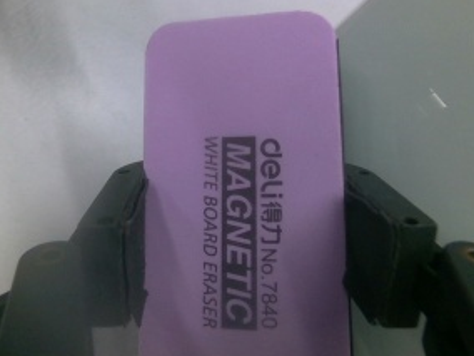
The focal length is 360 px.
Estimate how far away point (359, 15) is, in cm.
10.5
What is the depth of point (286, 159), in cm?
7.8
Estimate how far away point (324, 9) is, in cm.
29.2
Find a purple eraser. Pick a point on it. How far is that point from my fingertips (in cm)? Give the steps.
Where the fingertips would meet: at (235, 188), depth ≈ 11.2 cm
Purple eraser: at (247, 308), depth ≈ 7.4 cm
Forward = object depth - fingertip depth = 7.4 - 11.2 = -3.8 cm
Right of the fingertips ≈ 0.0 cm
Down from the fingertips ≈ 2.3 cm
Distance = sqrt(forward^2 + right^2 + down^2) = sqrt((-3.8)^2 + 0.0^2 + 2.3^2) = 4.4 cm
